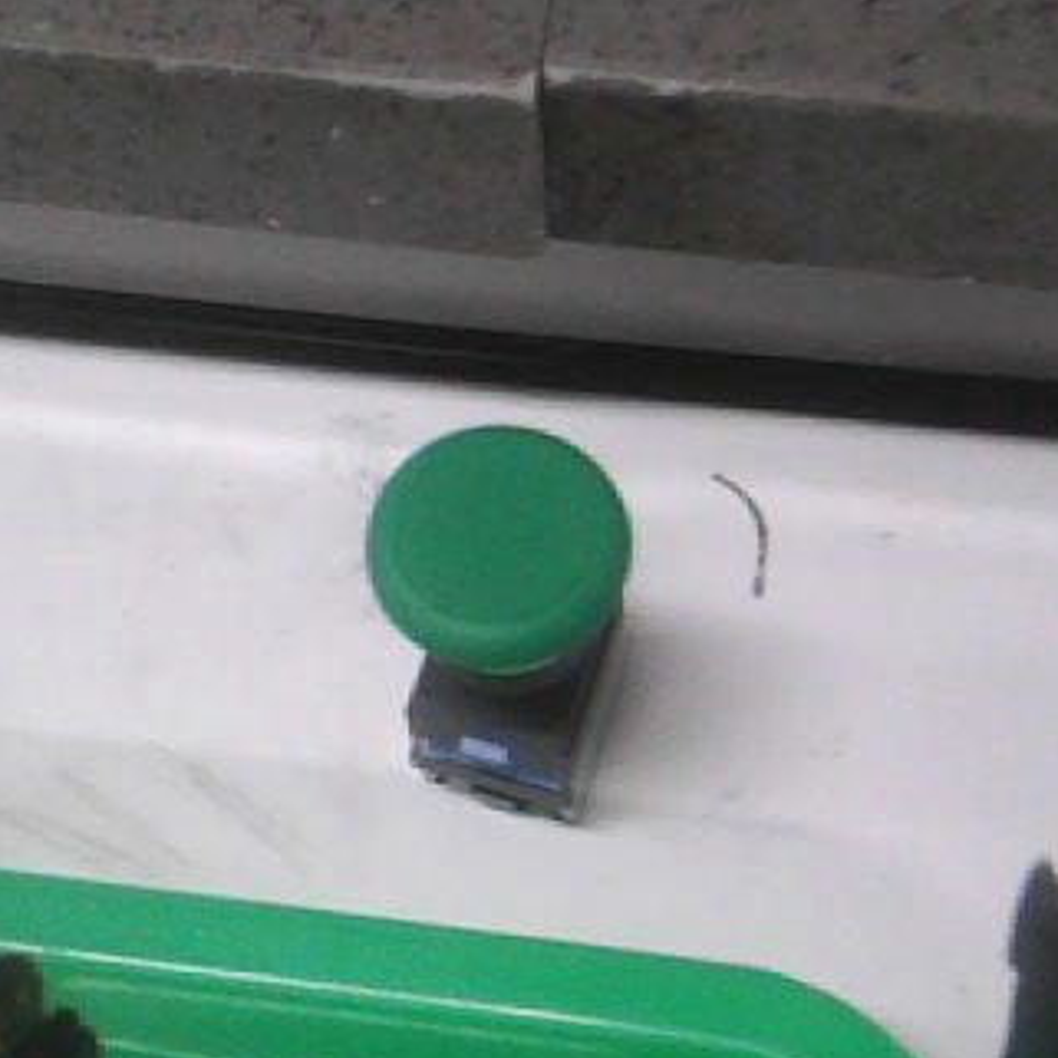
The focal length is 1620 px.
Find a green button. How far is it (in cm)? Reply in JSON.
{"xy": [499, 525], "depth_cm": 23.0}
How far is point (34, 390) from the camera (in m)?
0.335
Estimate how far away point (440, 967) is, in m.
0.244
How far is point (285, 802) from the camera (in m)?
0.290
